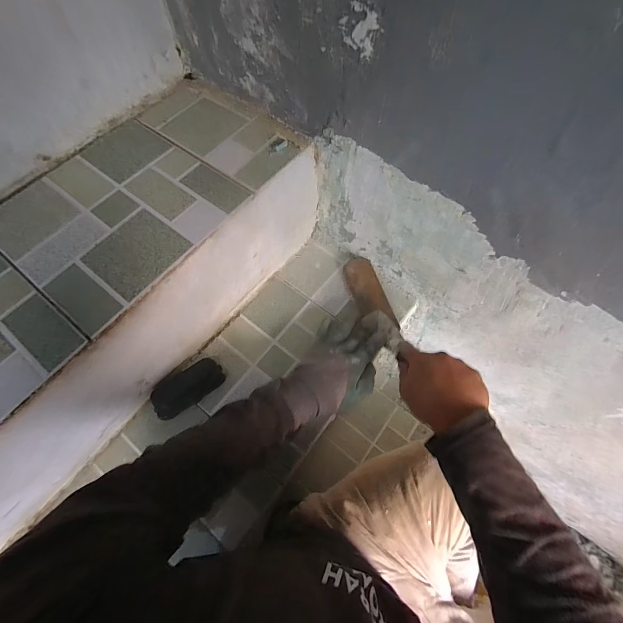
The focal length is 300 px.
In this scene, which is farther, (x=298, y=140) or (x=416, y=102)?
(x=298, y=140)

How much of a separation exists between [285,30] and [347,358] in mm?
390

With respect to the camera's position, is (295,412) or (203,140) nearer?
(295,412)

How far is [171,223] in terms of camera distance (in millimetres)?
373

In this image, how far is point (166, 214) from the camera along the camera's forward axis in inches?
14.84

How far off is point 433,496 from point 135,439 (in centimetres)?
46.5

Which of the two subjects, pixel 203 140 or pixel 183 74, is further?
pixel 183 74

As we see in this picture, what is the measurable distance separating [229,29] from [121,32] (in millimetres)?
159

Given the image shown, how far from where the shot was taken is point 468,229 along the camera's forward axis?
0.36 meters

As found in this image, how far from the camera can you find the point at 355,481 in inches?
20.34

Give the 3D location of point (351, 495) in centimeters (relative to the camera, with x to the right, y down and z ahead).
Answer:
(6.6, 30.2, 49.8)

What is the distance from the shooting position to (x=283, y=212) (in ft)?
1.54

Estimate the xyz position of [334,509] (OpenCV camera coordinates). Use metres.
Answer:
(0.037, 0.320, 0.491)

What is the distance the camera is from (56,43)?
1.203 ft

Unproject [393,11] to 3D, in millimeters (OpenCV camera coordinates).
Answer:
(71, -259, 262)

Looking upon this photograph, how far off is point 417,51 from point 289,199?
0.775ft

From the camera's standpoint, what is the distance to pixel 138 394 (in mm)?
455

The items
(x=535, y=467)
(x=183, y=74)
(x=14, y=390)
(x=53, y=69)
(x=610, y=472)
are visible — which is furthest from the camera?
(x=535, y=467)

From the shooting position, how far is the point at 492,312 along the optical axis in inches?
17.48

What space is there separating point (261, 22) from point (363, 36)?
140mm

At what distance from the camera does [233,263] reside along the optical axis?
1.460 ft

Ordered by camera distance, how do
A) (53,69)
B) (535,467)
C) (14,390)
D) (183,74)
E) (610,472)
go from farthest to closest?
1. (535,467)
2. (610,472)
3. (183,74)
4. (53,69)
5. (14,390)

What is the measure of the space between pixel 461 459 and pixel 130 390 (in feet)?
1.39
